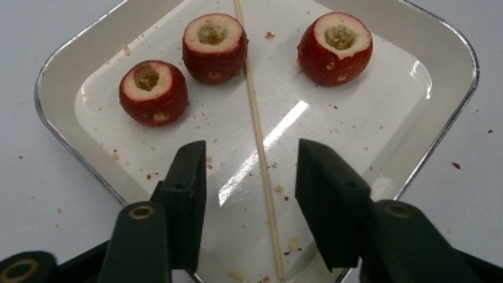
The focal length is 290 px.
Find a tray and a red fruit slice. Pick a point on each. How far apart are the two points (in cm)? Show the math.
Tray: pixel (381, 117), depth: about 12.9 cm
Red fruit slice: pixel (154, 102), depth: about 11.8 cm
Gap across the image: about 9.9 cm
Depth gap = 12.9 - 11.8 = 1.1 cm
Straight-line distance = sqrt(gap across the image^2 + depth gap^2) = sqrt(9.9^2 + 1.1^2) = 10.0 cm
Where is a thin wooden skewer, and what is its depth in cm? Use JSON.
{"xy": [263, 162], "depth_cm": 12.4}
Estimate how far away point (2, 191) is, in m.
0.129
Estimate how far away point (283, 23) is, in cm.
15.4
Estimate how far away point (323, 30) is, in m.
0.125
